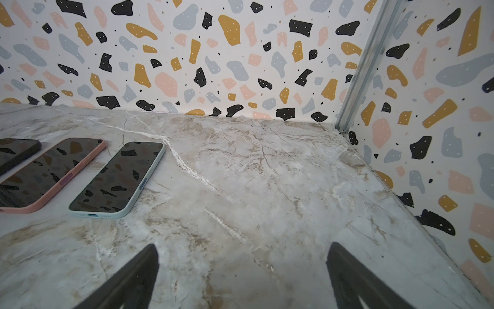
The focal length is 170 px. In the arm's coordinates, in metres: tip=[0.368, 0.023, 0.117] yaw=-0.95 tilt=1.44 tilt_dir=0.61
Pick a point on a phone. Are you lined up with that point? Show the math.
Phone: at (108, 196)
Where the gripper would land if it went straight down: below the picture
Error right in the picture: about -0.171 m
Error up in the picture: about 0.113 m
Picture right, in the arm's axes = (cos(yaw), sin(yaw)) = (cos(-0.95), sin(-0.95)) = (0.582, -0.813)
Picture up, in the arm's axes = (-sin(yaw), cos(yaw)) = (0.813, 0.582)
Move = error right * picture right + error up * picture up = -0.171 * (0.582, -0.813) + 0.113 * (0.813, 0.582) = (-0.008, 0.205) m
New position = tip + move = (0.368, 0.023) + (-0.008, 0.205) = (0.360, 0.228) m
Distance to move = sqrt((-0.008)^2 + 0.205^2) = 0.205 m
Lined up (within 0.02 m)? 0.205 >= 0.02, so no
